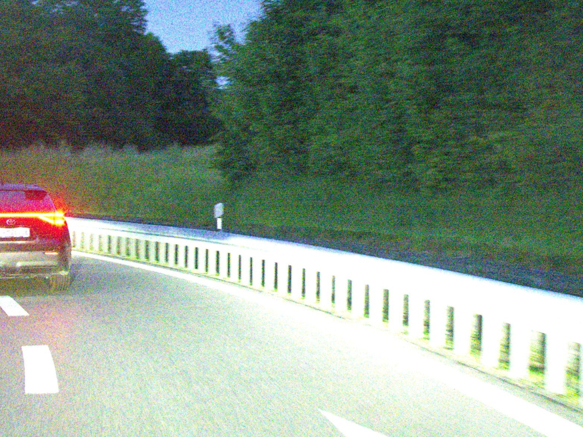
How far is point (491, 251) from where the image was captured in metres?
15.4

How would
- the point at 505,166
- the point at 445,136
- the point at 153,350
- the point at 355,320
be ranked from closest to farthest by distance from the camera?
the point at 153,350 < the point at 355,320 < the point at 505,166 < the point at 445,136

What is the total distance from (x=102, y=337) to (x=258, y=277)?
882 cm

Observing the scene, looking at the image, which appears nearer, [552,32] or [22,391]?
[22,391]

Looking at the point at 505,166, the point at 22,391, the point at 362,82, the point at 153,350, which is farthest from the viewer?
the point at 362,82

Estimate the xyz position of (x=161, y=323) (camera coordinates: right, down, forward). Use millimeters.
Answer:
(-1457, 1170, 14529)

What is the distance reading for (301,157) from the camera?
2628cm

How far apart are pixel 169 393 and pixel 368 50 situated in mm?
12327

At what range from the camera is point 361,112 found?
24.1 meters

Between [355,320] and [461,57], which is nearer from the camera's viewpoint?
[355,320]

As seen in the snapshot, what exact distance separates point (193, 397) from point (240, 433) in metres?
1.32

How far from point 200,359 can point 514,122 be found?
347 inches

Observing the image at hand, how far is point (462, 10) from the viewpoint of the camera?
19771 mm

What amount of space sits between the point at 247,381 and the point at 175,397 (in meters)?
0.90

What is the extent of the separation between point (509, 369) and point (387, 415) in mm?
2131

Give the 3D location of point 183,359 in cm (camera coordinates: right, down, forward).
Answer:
(-97, 126, 1165)

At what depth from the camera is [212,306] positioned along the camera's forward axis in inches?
652

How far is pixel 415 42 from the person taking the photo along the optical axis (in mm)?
21381

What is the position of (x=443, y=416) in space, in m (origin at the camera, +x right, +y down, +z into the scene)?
(1.01, 1.31, 8.60)

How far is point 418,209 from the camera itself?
18.8 meters

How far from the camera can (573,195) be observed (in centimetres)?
1632

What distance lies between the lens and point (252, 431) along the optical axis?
8298 mm

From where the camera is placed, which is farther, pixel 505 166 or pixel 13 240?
pixel 505 166
